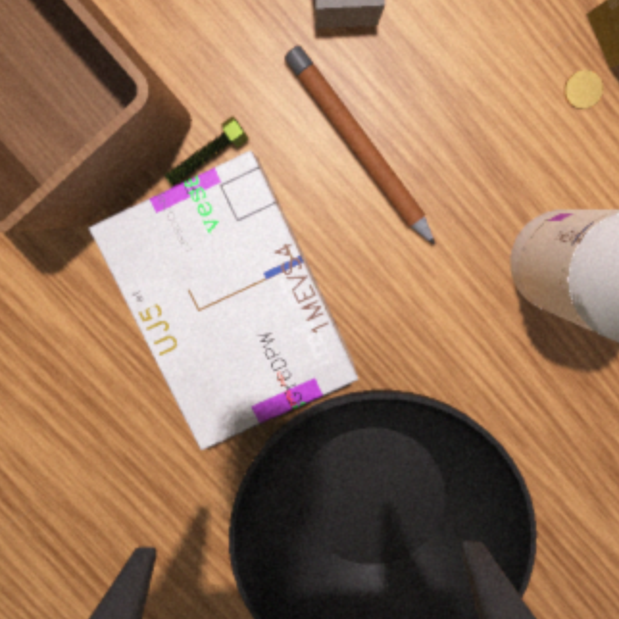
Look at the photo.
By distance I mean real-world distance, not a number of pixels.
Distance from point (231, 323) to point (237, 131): 9.5 centimetres
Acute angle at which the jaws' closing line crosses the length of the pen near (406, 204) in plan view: 53 deg
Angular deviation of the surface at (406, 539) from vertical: 90 deg
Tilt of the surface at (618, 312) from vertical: 30 deg
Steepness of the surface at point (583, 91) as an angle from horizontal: 0 deg
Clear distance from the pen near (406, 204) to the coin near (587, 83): 9.1 centimetres
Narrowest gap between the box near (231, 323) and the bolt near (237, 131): 0.5 centimetres
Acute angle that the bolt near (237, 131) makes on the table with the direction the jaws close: 35 deg
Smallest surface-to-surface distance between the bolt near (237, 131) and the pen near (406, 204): 3.7 centimetres
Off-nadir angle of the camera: 10 deg
